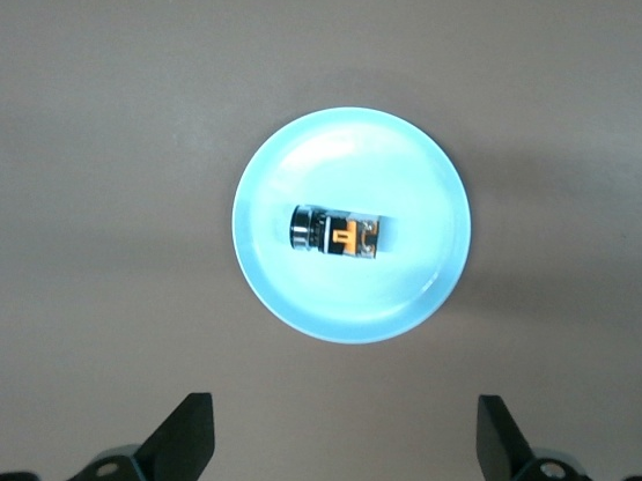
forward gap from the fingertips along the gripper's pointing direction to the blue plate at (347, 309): 21.2 cm
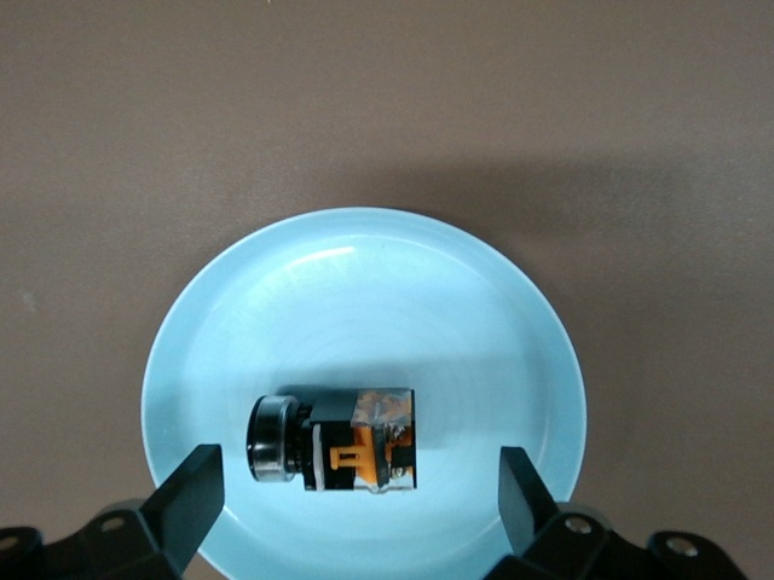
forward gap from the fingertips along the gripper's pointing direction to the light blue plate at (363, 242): 3.2 cm
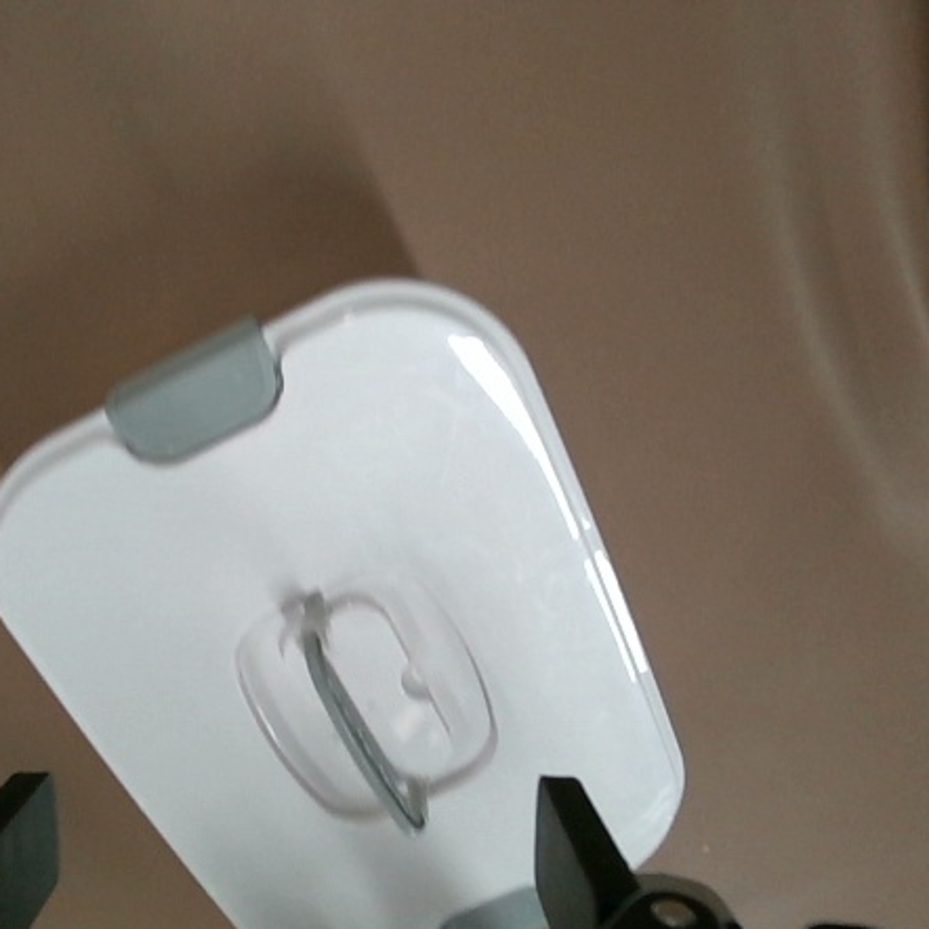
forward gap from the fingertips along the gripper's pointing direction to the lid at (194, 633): 17.9 cm
